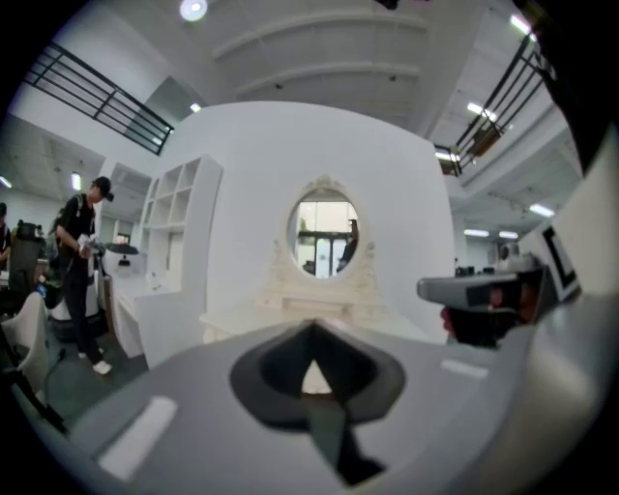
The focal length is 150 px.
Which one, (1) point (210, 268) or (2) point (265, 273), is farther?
(1) point (210, 268)

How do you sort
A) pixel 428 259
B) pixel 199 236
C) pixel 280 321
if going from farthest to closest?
pixel 199 236, pixel 428 259, pixel 280 321

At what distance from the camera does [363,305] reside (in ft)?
2.204

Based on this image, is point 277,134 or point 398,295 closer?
point 398,295

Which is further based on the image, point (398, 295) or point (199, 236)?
point (199, 236)

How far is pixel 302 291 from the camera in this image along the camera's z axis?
857mm

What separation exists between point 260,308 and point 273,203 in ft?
2.281

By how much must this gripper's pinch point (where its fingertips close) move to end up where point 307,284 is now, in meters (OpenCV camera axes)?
(-0.031, 0.165, 0.743)

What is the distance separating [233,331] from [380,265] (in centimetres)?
80.0

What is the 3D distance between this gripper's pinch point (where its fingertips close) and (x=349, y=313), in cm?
68.2

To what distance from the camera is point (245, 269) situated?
3.199 feet

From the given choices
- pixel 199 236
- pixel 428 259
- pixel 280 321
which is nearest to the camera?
pixel 280 321

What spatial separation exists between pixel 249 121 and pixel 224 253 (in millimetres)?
1436

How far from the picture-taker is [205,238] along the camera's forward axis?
3.482 ft

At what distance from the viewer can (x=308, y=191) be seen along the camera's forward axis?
904mm

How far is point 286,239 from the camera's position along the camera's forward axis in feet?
2.966

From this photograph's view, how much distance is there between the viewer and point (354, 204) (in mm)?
842

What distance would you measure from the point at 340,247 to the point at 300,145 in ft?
2.841

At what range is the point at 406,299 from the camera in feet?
2.462

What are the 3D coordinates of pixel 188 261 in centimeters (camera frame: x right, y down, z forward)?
(-91.6, 9.9, 89.8)

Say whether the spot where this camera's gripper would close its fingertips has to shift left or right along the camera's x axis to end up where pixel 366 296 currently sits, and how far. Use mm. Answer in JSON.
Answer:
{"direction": "right", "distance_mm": 306}

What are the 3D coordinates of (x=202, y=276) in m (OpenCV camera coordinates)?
(-0.890, 0.229, 1.028)

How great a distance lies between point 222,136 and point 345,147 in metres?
1.404

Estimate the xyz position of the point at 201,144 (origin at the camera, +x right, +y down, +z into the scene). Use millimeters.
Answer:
(-1372, -1308, 1342)

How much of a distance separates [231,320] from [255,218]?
0.695 meters

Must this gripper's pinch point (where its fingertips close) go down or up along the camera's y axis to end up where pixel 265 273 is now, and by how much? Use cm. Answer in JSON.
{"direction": "down", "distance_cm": 11.1}

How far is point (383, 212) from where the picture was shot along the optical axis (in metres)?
0.833
